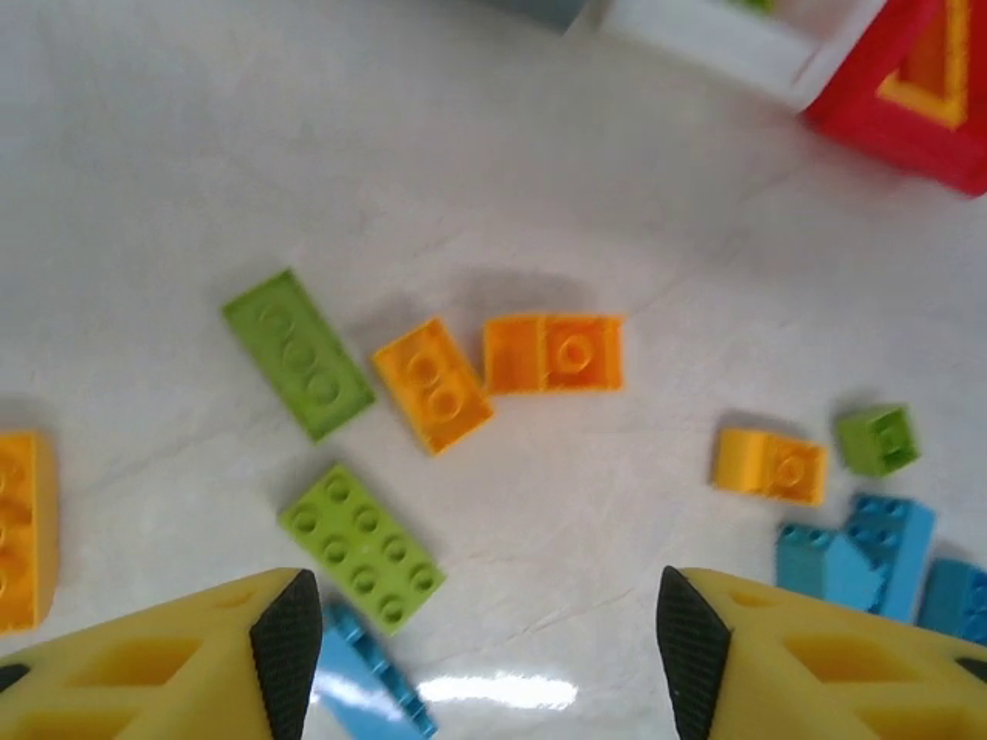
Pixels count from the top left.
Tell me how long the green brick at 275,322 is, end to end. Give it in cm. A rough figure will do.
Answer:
6 cm.
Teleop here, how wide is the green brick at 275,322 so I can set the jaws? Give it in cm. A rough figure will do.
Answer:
3 cm.
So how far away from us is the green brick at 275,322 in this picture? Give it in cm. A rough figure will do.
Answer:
23 cm.
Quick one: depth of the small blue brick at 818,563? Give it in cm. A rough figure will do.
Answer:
29 cm.
